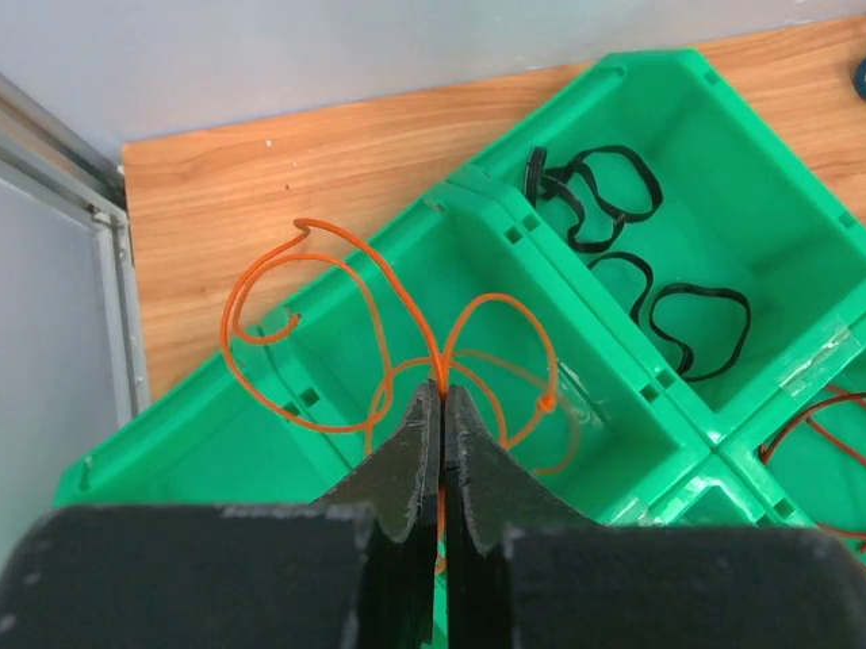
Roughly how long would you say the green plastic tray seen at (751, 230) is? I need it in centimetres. 18.6
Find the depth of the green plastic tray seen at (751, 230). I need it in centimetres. 30.4
